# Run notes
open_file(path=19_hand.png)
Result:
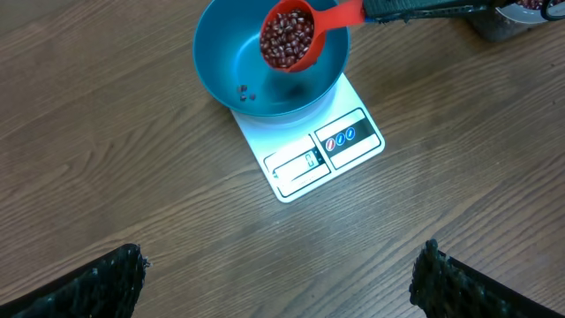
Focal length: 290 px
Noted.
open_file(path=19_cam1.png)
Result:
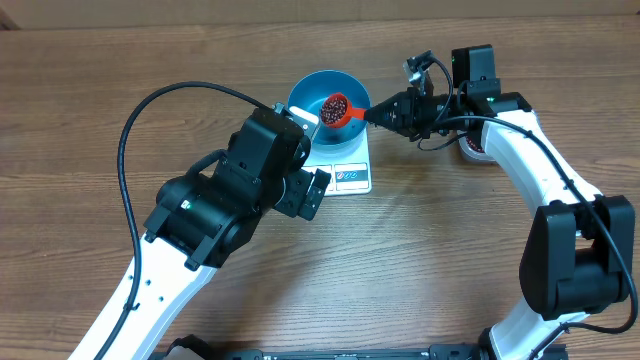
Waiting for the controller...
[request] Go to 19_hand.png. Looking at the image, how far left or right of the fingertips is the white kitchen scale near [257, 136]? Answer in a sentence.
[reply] For the fingers to line up with the white kitchen scale near [257, 136], the hand should shift 0.033 m left.
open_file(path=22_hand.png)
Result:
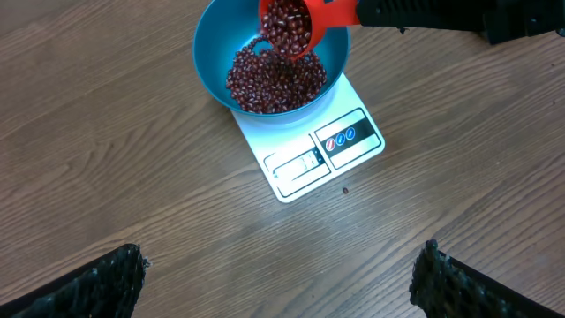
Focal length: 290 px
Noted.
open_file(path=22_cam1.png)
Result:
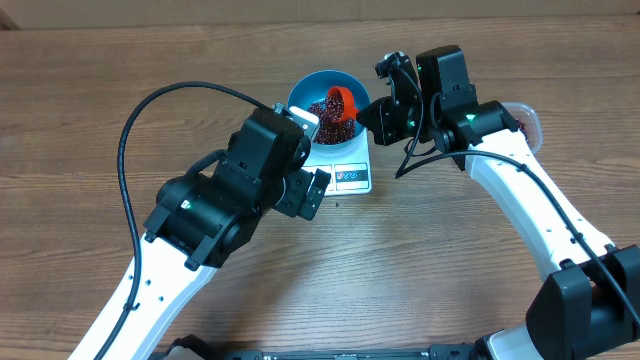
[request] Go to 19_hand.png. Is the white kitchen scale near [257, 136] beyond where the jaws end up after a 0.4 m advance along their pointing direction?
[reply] No
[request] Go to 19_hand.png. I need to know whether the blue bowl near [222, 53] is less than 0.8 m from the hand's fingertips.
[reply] Yes
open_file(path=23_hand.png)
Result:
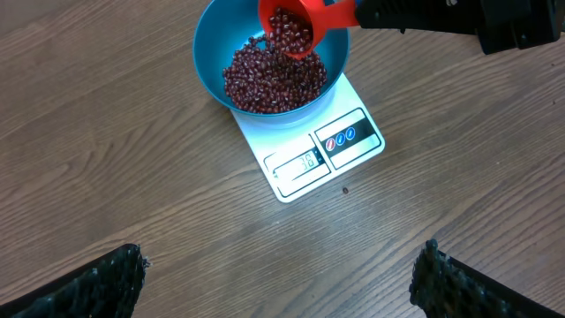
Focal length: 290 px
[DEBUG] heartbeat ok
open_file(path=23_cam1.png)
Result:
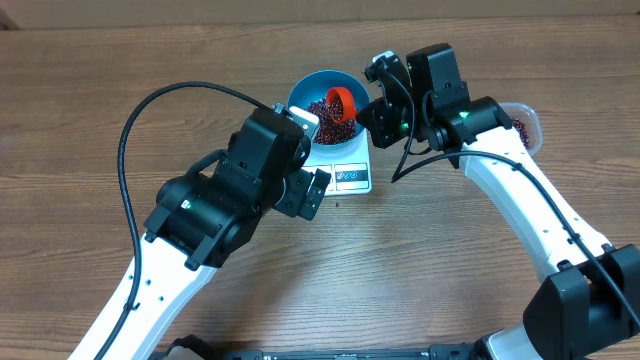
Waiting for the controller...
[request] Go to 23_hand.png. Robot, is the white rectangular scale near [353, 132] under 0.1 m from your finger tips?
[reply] No
